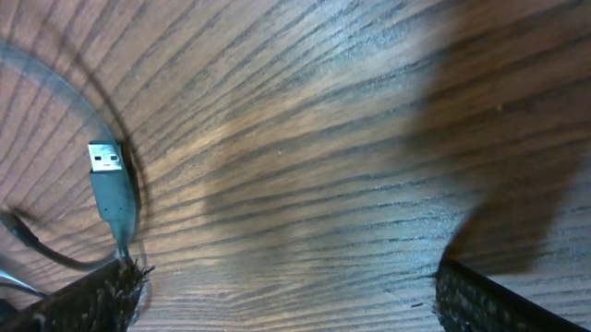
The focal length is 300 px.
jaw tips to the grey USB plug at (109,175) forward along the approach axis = 5 cm
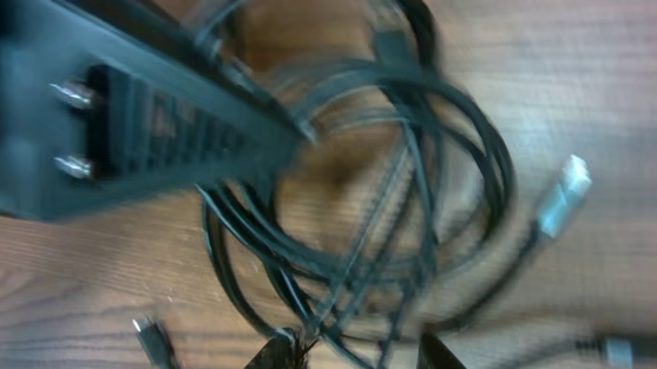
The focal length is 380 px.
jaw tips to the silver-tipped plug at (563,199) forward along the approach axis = 8 cm
